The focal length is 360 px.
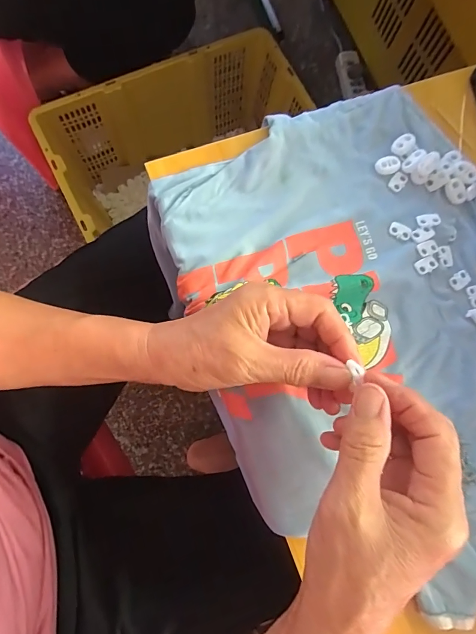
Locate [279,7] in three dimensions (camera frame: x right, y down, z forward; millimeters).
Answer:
(117, -885, 1030)

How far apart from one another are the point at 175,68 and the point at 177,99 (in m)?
0.059

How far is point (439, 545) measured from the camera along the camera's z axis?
0.540 ft

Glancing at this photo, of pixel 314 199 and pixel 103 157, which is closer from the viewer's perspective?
pixel 314 199

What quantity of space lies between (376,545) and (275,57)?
795 millimetres

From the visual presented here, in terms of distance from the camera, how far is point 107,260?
391 mm

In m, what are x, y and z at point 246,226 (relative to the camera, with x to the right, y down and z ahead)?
(0.007, -0.074, 0.297)

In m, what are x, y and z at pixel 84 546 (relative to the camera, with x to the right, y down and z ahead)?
(-0.156, 0.233, 0.366)

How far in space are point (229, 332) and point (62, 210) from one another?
31.44 inches

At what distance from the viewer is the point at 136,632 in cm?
31.2

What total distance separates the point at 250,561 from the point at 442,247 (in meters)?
0.338

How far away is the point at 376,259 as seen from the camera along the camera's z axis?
303mm

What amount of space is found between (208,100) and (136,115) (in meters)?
0.149

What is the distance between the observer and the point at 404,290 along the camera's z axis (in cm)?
29.3

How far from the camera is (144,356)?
0.764 feet

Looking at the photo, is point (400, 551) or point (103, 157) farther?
point (103, 157)

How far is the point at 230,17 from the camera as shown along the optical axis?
3.308 ft

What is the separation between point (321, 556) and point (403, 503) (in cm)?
4.9

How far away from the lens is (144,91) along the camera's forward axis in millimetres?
671

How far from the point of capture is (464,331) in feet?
0.965

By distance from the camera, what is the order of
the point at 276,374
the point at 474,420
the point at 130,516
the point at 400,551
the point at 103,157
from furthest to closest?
the point at 103,157
the point at 130,516
the point at 474,420
the point at 276,374
the point at 400,551

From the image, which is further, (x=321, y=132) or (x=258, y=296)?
(x=321, y=132)

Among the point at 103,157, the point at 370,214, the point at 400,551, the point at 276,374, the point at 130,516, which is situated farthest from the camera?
the point at 103,157
